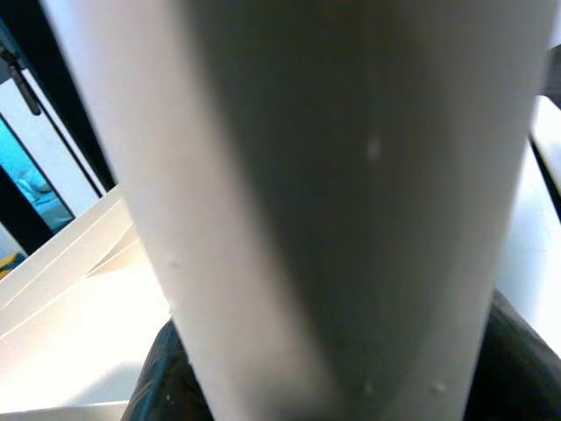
Q: Say whether pixel <371, 192> is located less than 0.8 inches from the camera that shot this.
A: No.
Q: From this vantage point, how far off is pixel <292, 281>?
A: 2.0 inches.
Q: Depth comparison between pixel <524, 325> and pixel <401, 51>: which is farther?
A: Pixel <524, 325>.
